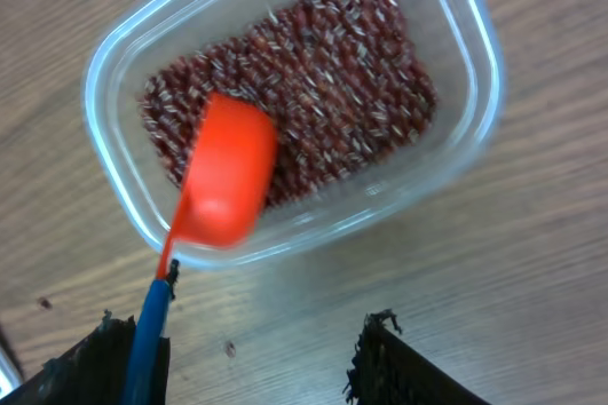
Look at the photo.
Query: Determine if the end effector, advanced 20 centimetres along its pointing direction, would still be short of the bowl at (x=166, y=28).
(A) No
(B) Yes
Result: (A) No
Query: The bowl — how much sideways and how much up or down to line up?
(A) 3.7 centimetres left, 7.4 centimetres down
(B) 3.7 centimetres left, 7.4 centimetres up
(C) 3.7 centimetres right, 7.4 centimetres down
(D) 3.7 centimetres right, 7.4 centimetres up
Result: (B) 3.7 centimetres left, 7.4 centimetres up
